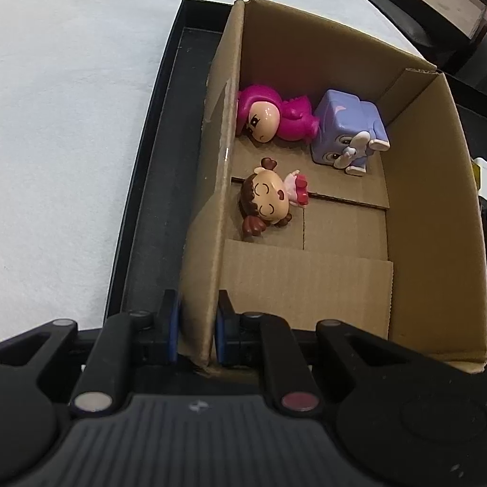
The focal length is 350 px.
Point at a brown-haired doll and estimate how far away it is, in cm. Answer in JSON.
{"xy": [267, 201], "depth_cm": 21.3}
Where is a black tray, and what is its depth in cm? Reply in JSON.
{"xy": [149, 192], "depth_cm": 23.7}
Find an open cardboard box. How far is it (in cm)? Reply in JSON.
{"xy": [433, 201], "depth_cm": 19.0}
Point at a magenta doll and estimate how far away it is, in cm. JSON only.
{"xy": [267, 114], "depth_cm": 22.5}
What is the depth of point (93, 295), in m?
0.21
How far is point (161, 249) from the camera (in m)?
0.22
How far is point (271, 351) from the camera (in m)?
0.08
